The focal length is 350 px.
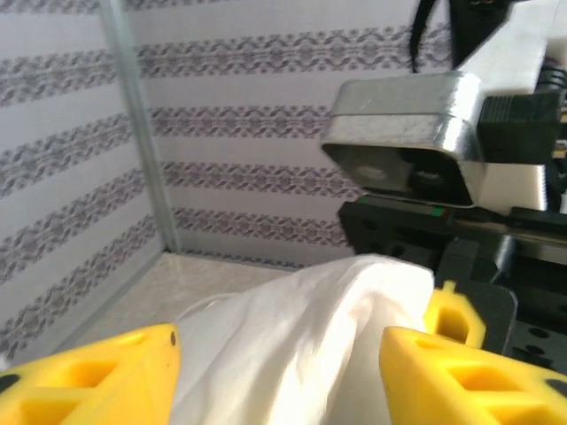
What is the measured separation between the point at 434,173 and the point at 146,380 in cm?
9.0

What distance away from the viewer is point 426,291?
0.119 m

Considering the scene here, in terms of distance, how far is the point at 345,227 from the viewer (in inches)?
6.45

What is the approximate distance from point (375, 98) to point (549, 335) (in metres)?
0.120

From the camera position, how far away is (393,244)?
14.9cm

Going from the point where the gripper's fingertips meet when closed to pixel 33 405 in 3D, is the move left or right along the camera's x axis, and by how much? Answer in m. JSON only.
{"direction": "left", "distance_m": 0.043}

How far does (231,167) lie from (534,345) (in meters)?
0.743

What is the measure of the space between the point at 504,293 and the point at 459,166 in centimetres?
5.1

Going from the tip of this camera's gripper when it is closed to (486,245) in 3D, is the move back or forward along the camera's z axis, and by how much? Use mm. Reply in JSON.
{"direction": "forward", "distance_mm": 29}

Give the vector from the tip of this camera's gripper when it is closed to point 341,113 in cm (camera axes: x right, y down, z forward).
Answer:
(1.8, -6.4, 1.0)

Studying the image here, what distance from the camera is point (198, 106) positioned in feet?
2.566

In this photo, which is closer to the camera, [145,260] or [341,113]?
[341,113]

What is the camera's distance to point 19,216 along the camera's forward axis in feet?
1.985

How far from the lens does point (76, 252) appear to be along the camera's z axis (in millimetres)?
724

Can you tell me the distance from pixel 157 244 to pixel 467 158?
38.21 inches

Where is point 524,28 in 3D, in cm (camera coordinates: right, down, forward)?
(6.5, -4.9, 9.0)

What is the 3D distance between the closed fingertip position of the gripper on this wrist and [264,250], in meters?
0.832

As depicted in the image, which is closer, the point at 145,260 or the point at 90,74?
the point at 90,74

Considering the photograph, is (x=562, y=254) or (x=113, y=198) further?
(x=113, y=198)

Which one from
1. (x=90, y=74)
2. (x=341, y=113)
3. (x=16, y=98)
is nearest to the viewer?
(x=341, y=113)

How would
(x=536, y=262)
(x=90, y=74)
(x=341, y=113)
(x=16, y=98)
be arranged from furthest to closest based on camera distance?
(x=90, y=74)
(x=16, y=98)
(x=536, y=262)
(x=341, y=113)

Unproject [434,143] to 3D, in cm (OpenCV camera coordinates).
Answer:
(3.8, -1.7, 8.3)

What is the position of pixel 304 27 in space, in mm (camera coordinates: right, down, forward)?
(49, -345, 637)

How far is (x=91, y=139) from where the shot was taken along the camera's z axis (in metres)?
0.733

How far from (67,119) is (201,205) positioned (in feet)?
1.181

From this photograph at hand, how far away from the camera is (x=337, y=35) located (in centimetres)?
62.5

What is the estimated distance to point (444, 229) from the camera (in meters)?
0.134
